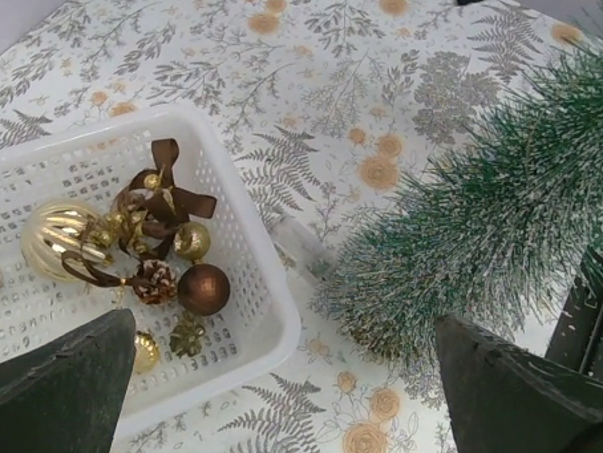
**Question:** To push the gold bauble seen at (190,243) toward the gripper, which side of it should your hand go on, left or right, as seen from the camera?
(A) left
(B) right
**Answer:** A

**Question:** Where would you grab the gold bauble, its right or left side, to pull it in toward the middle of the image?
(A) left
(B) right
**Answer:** B

